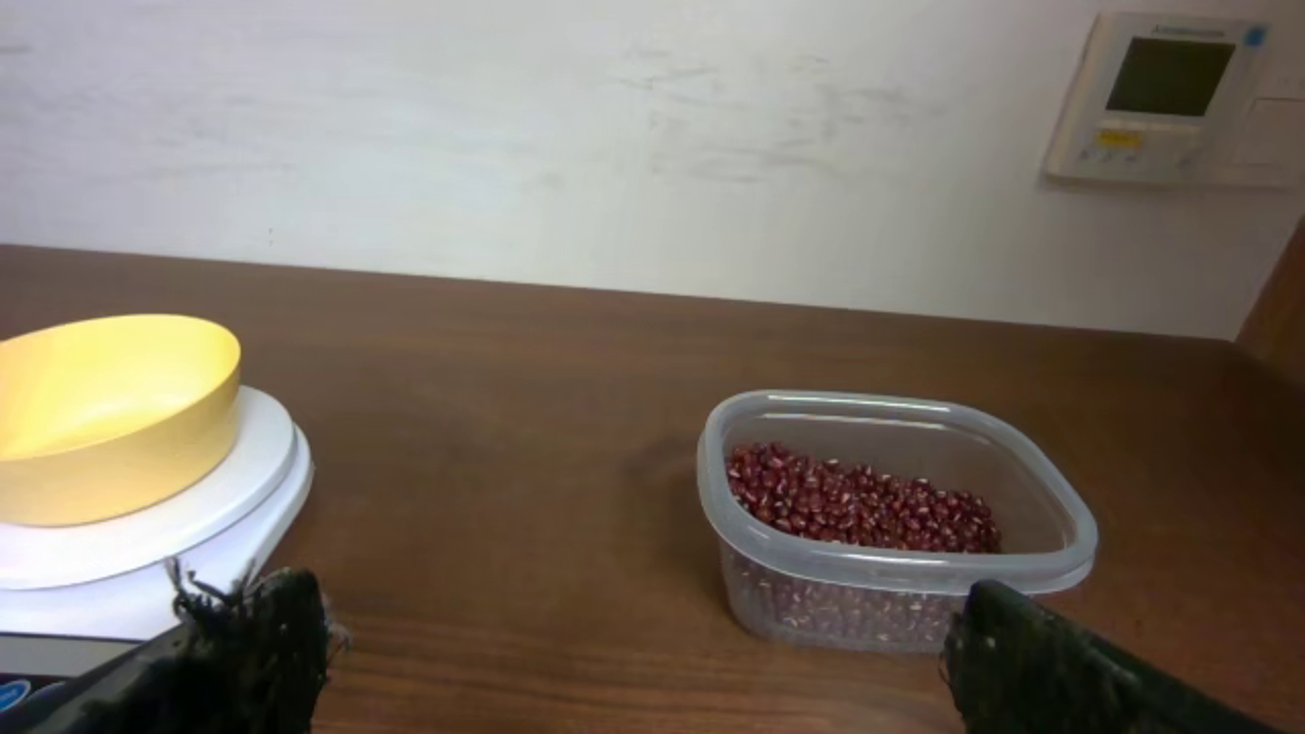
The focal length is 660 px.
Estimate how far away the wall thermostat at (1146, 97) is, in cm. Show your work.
Real size ≈ 14.5 cm
Endpoints: (1070, 92), (1249, 105)
Size in pixels = √((1249 - 1070)² + (105 - 92)²) = 179 px
Distance = focal length × real size / size in pixels = 660 × 14.5 / 179 = 53.5 cm
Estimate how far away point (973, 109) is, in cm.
54.5
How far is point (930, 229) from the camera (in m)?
0.597
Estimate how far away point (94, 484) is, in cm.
25.7
